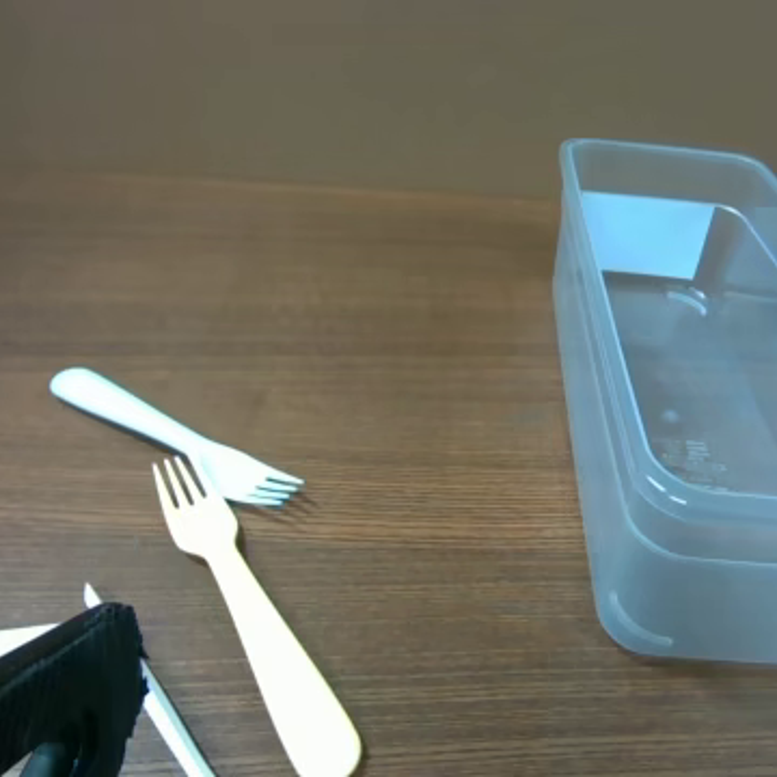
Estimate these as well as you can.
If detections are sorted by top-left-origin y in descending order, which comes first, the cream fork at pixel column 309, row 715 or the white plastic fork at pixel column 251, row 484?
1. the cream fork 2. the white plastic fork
1.
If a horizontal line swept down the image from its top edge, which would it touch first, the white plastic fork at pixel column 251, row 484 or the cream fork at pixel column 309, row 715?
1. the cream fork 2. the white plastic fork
2.
